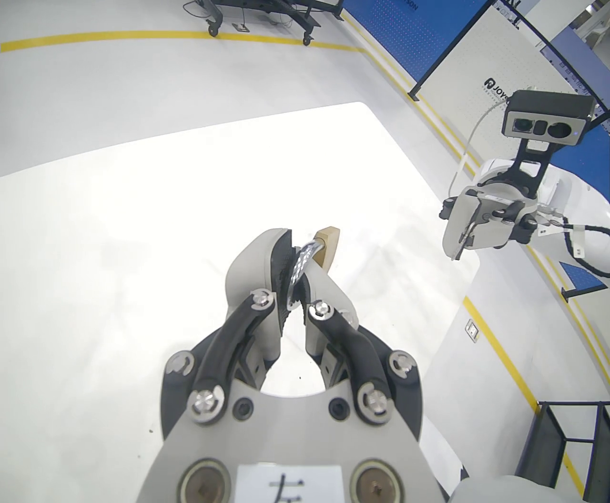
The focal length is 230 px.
the surface at (353,100) depth value (m)	2.1
the surface at (491,60) camera depth (m)	2.0
the surface at (533,83)/the surface at (504,440) closer to camera	surface at (504,440)
measured depth of the surface at (270,104) (m)	1.6
d(the surface at (175,296), the surface at (213,16)) (m)	2.2
viewer distance to the surface at (175,296) (m)	0.3
the surface at (213,16) depth value (m)	1.5
